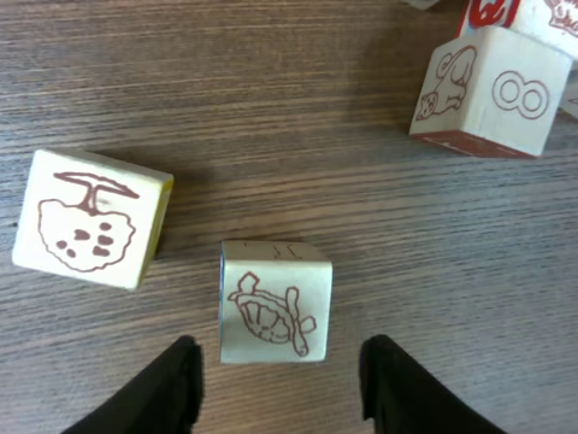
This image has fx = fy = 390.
range to point (121, 92): 12 centimeters
point (422, 342) distance from viewpoint: 15 centimeters
range to point (255, 77): 13 centimeters
less depth (point (466, 47) vs point (334, 233)): point (466, 47)
point (187, 364) z distance from camera: 8 centimeters
camera range to point (189, 229): 13 centimeters
